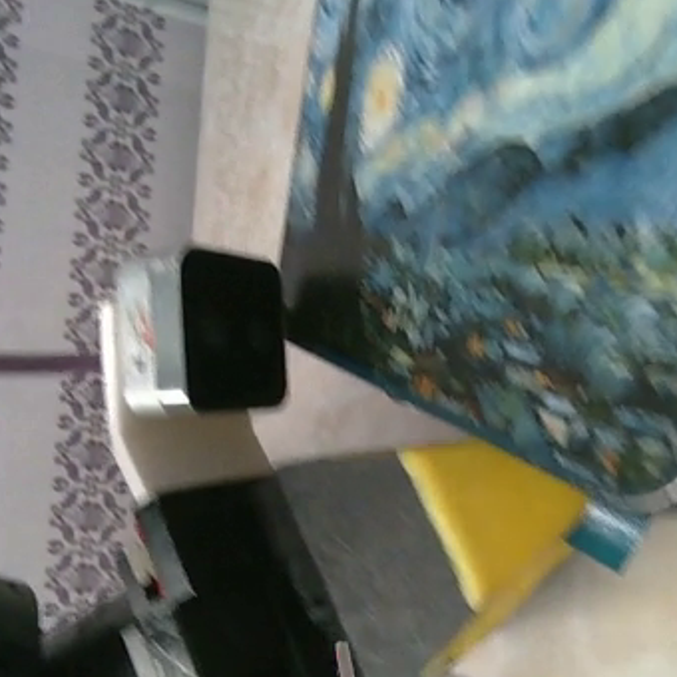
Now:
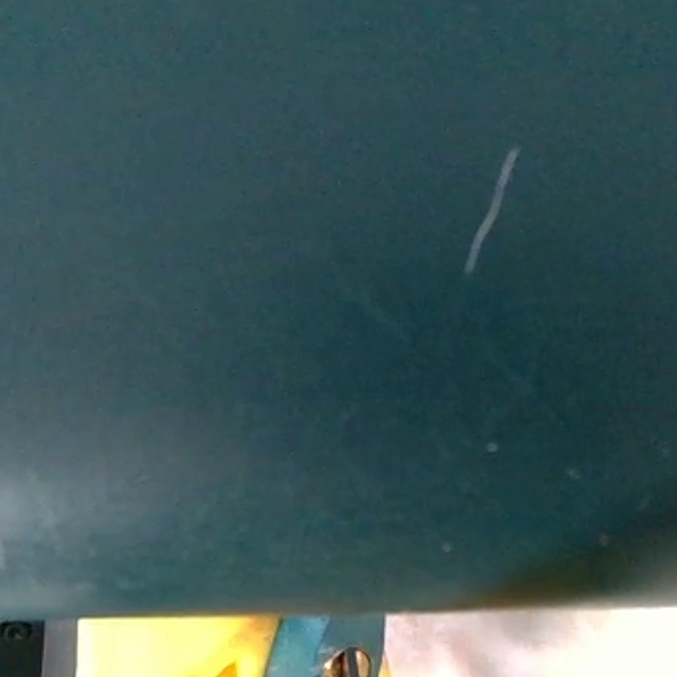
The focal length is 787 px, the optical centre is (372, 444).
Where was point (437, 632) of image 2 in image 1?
hidden
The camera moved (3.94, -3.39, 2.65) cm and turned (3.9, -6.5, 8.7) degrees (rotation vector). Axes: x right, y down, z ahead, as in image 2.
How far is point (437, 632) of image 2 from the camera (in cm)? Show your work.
Same point in image 1: hidden, so can't triangulate
Estimated depth ≈ 25.5 cm
